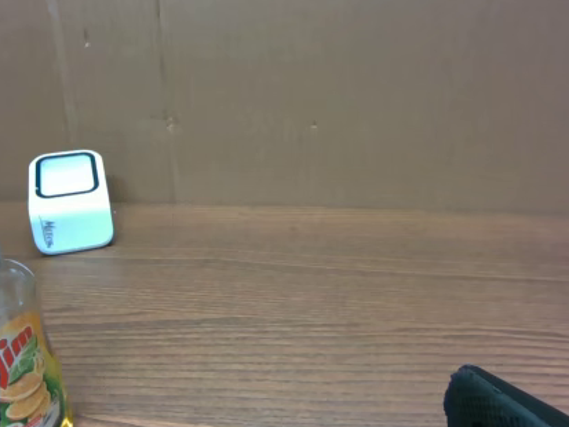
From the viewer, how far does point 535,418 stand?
7.5cm

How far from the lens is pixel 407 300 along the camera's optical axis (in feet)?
1.443

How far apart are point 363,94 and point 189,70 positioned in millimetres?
222

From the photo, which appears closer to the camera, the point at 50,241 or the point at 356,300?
the point at 356,300

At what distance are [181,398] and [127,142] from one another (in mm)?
402

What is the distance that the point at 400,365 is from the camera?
1.185 ft

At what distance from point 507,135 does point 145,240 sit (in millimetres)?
470

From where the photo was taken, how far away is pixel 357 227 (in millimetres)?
580

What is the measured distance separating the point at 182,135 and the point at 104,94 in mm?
119

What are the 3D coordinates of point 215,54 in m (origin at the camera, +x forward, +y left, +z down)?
(0.559, 0.088, -0.200)

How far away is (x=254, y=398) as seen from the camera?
321 mm

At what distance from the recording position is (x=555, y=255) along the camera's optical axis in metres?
0.532

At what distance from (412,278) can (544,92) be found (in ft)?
0.958

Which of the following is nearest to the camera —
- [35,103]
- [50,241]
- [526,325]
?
[526,325]

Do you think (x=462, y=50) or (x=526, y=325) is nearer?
(x=526, y=325)

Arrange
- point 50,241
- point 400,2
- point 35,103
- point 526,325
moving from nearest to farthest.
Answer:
1. point 526,325
2. point 50,241
3. point 400,2
4. point 35,103

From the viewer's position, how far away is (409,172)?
61.6cm

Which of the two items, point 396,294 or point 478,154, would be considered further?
point 478,154

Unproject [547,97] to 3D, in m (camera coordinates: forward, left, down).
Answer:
(0.572, -0.312, -0.139)

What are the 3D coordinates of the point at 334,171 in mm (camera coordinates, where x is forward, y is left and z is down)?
(618, -65, -57)

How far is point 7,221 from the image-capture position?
0.577m

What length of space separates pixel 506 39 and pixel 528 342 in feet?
1.142

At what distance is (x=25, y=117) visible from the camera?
1.964ft
